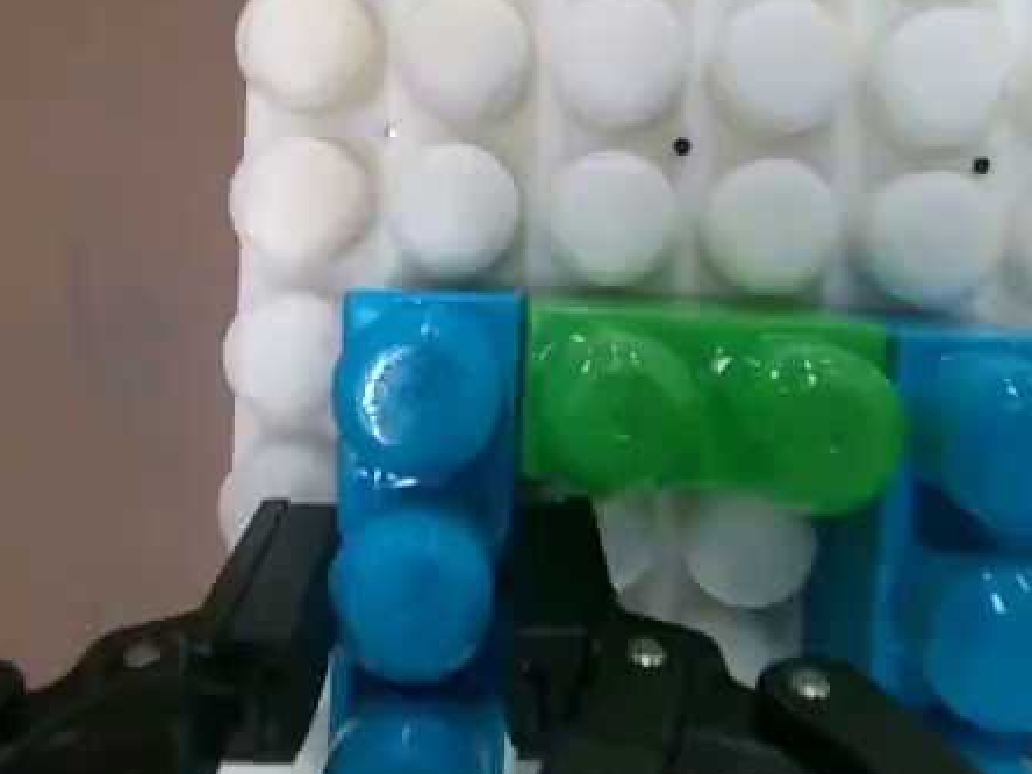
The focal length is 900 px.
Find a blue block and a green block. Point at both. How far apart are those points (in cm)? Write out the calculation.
Blue block: pixel (410, 459), depth ≈ 12.5 cm
Green block: pixel (707, 403), depth ≈ 14.6 cm
Offset across the image ≈ 4.7 cm
Depth offset = 14.6 - 12.5 = 2.1 cm
Total distance = sqrt(offset across the image^2 + depth offset^2) = sqrt(4.7^2 + 2.1^2) = 5.1 cm
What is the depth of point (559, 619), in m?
0.11
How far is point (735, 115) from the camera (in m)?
0.18
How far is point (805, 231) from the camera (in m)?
0.17
